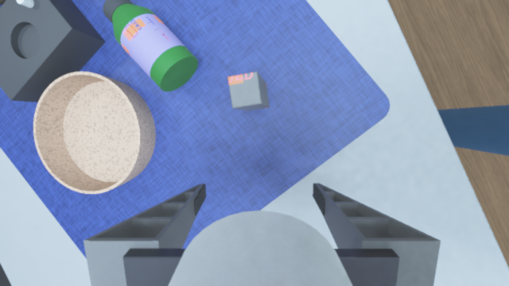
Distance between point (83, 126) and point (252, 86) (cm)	23.4 cm
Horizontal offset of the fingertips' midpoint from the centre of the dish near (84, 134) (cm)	20.3 cm
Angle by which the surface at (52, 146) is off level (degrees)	86 degrees
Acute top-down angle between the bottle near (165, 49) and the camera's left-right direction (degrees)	46 degrees
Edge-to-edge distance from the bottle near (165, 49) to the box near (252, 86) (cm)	5.2 cm
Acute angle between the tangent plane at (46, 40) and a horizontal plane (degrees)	0 degrees
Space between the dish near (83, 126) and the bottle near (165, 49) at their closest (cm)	3.1 cm
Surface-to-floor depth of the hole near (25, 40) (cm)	0.7 cm
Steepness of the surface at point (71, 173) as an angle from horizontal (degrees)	85 degrees
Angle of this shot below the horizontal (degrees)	79 degrees
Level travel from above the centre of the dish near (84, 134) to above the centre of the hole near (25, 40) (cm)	11.1 cm
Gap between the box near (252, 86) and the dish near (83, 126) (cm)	10.9 cm
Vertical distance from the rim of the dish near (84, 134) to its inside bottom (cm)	3.0 cm
